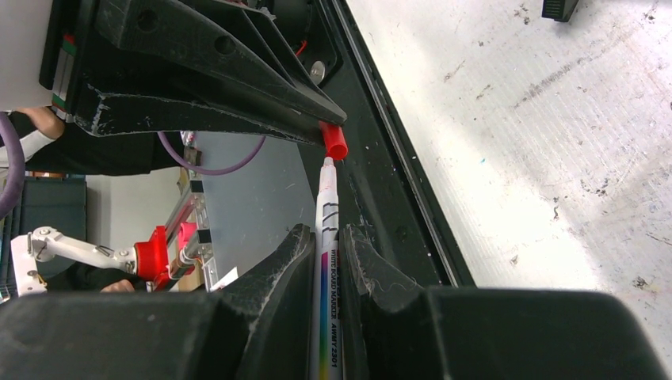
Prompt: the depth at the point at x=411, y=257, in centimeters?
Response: Estimated at 31.9 centimeters.

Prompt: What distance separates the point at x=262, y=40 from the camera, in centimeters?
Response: The depth is 18.0 centimeters.

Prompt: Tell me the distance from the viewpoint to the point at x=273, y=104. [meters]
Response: It's about 0.189 meters away.

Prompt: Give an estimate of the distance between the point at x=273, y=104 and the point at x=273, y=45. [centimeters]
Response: Looks like 3.7 centimeters.

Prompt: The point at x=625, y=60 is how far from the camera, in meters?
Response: Estimated at 0.199 meters.

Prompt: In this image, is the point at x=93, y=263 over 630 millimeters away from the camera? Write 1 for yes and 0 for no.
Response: 1

